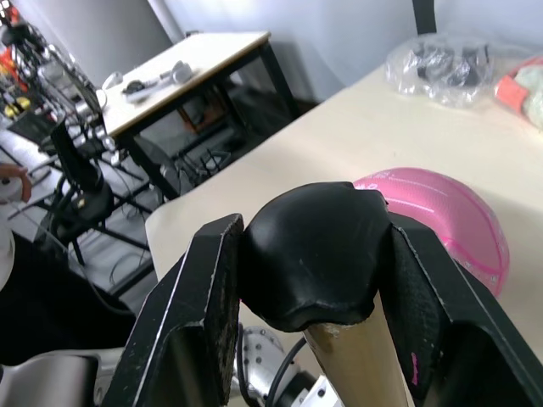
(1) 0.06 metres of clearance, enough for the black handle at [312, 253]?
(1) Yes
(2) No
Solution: 1
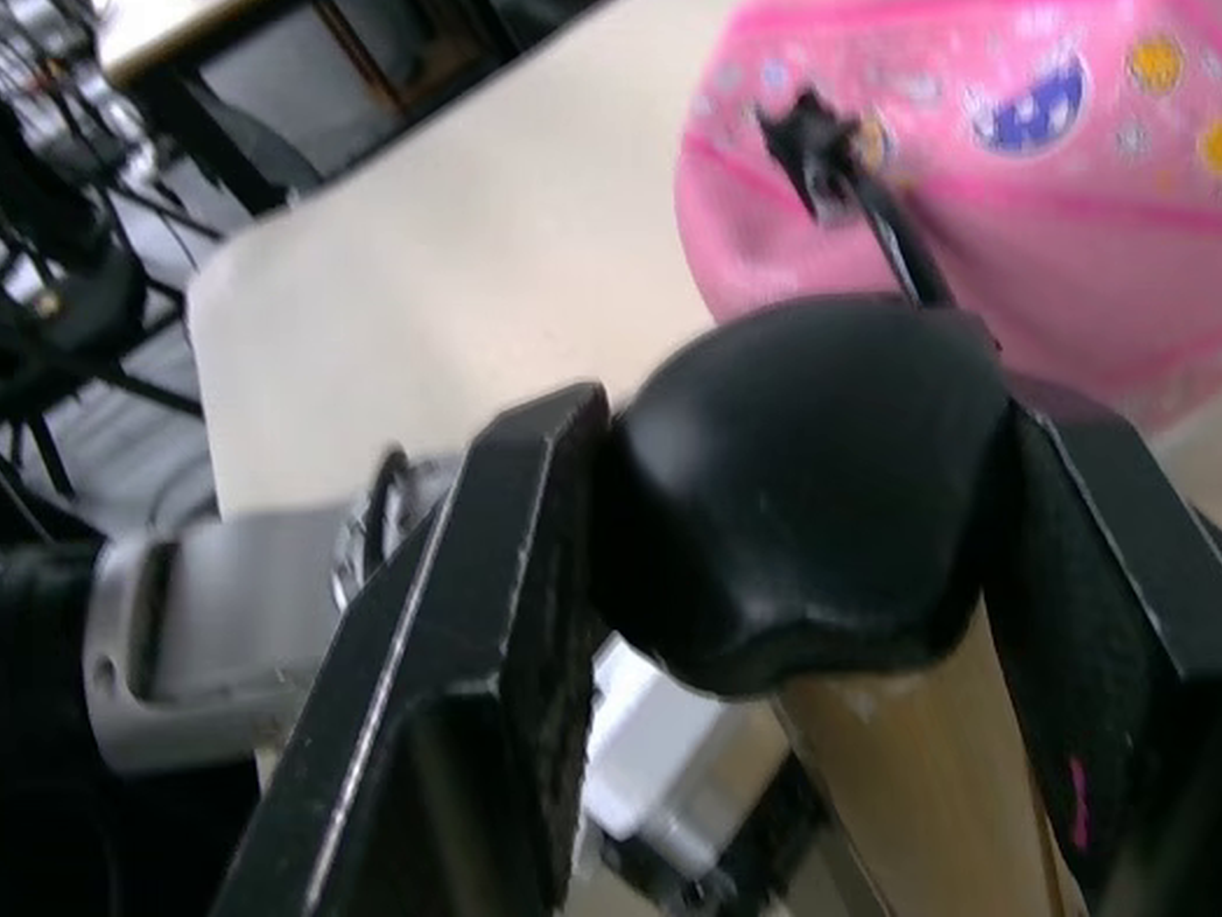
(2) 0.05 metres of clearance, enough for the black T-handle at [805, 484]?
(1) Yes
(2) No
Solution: 1
